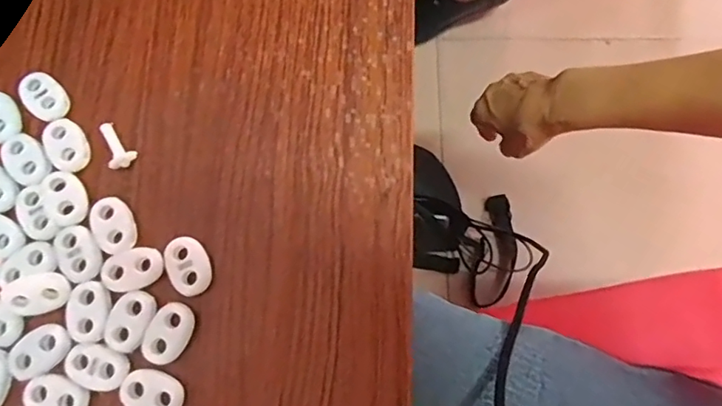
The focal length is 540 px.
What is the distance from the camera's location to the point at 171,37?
233mm

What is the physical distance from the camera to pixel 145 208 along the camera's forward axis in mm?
213

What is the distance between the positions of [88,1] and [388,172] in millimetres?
153

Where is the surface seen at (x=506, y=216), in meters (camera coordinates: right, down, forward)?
(0.199, 0.019, 0.737)

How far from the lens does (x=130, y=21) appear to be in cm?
23.4

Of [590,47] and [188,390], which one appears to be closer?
[188,390]

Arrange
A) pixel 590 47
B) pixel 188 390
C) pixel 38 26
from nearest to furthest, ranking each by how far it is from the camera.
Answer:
pixel 188 390
pixel 38 26
pixel 590 47

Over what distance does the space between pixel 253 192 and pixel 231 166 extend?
0.046 feet

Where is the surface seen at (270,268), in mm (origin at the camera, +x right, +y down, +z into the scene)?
(-35, 25, 210)

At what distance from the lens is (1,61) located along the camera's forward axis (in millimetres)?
231

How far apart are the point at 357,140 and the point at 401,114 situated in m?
0.022

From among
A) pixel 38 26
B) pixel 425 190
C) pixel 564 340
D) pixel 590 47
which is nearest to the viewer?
pixel 38 26

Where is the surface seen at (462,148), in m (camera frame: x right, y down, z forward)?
(0.142, -0.077, 0.756)

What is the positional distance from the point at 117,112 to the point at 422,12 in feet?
1.910

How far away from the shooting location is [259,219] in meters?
0.215

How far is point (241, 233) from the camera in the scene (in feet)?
0.699

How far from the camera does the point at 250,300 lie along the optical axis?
206mm

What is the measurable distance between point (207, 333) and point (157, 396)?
27mm

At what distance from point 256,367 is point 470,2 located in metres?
0.646

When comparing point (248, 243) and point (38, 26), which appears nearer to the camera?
point (248, 243)

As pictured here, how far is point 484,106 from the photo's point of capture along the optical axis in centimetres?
50.7

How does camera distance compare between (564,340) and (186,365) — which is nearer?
(186,365)

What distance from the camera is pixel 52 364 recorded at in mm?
197
